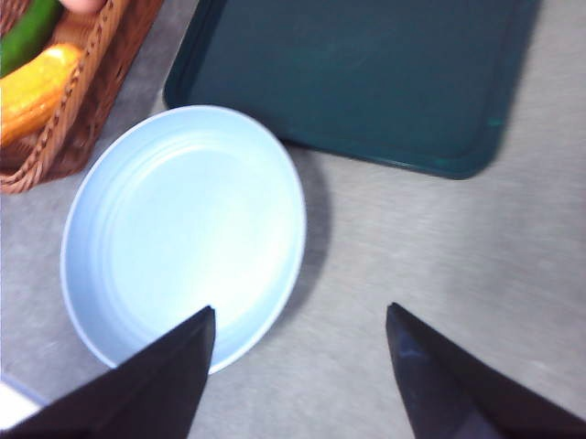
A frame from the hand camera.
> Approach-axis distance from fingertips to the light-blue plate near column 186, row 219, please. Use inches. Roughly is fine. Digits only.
8
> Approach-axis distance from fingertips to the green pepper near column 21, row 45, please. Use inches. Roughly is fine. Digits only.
12
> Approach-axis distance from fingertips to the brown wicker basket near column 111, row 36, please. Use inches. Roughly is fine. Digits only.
9
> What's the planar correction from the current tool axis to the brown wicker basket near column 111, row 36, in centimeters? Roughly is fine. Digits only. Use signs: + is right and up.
-14, 9
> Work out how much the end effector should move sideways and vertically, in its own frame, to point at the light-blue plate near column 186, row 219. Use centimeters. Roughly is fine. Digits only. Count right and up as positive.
-9, -5
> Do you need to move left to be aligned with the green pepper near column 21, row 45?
Yes
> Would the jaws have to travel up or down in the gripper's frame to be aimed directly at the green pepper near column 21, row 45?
up
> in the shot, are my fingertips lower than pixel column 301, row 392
No
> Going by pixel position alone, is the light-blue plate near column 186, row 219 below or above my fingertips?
Above
